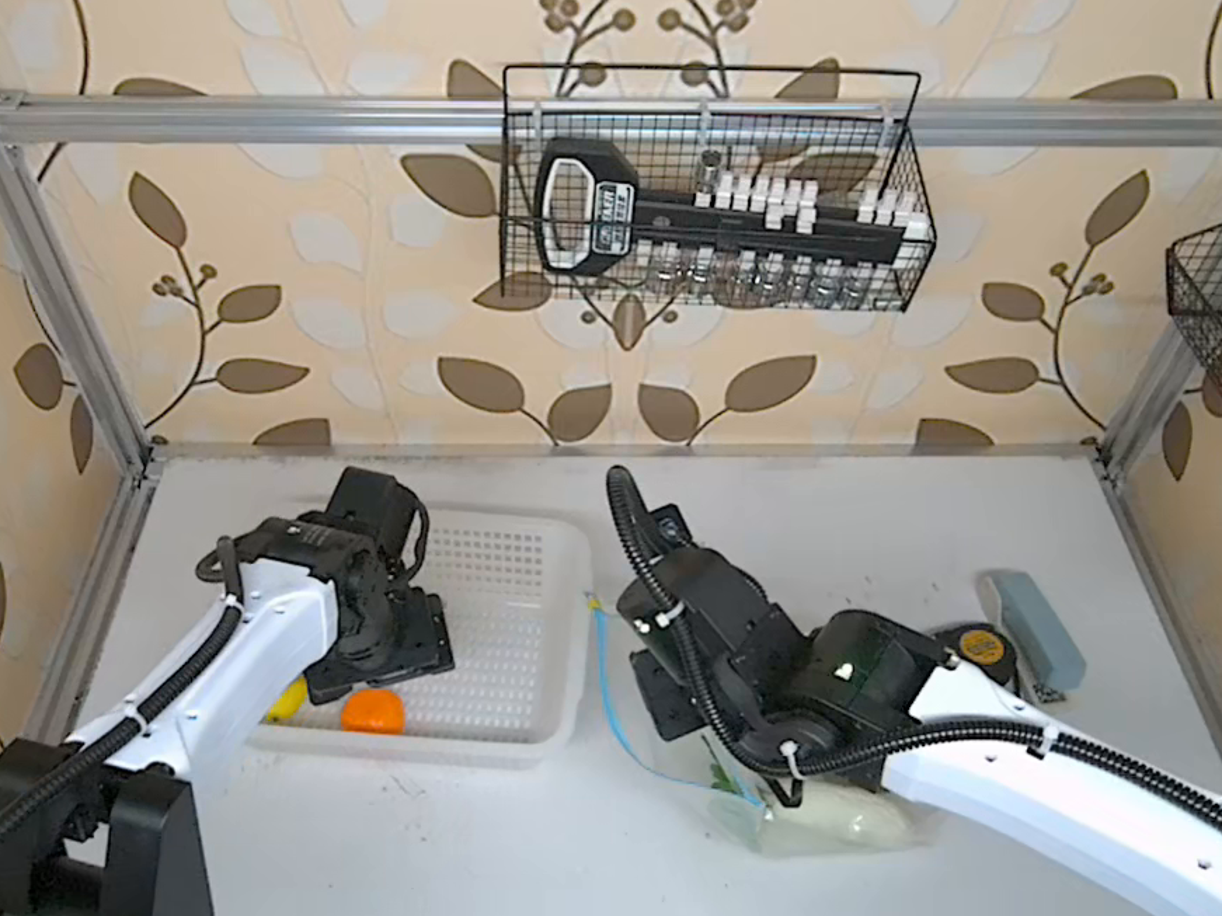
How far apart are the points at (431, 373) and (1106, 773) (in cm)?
87.2
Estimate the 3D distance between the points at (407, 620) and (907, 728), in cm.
43.5
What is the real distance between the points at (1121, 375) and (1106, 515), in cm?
16.1
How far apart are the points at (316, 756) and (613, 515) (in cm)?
55.4
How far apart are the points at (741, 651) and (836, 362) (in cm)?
70.8
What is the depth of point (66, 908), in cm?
48.4
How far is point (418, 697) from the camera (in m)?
1.015
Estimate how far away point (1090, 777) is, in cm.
47.2
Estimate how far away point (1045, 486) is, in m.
1.204
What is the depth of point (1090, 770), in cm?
47.2
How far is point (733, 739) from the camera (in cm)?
55.6
